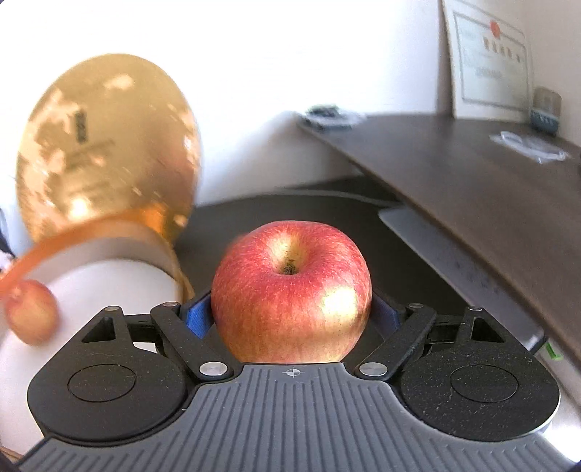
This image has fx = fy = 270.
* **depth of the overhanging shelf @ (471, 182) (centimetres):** 21.8
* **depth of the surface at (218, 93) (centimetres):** 40.8
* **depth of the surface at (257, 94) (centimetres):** 42.7
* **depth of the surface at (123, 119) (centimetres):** 30.8
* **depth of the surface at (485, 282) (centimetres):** 27.7
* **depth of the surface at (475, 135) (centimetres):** 37.5
